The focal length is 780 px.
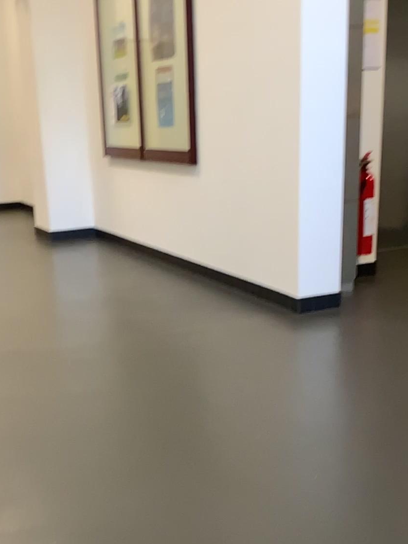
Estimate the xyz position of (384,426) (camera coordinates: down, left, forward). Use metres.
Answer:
(0.59, -0.69, 2.95)

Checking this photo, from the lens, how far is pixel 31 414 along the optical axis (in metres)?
3.13

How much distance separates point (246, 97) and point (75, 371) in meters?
2.08

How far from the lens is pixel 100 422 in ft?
10.0

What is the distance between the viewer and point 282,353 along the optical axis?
386cm

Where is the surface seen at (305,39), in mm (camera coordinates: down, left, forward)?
(-1237, -538, 4299)

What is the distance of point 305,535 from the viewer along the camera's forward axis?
2.17 m

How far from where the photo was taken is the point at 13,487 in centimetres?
250

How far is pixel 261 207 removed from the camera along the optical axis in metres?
4.79

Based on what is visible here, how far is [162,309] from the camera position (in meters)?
4.76

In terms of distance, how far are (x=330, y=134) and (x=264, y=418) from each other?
81.7 inches

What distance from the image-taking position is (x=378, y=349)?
388 cm

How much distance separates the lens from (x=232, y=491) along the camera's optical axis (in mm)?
2452

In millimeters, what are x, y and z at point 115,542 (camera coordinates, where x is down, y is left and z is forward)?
(771, 253, 2159)
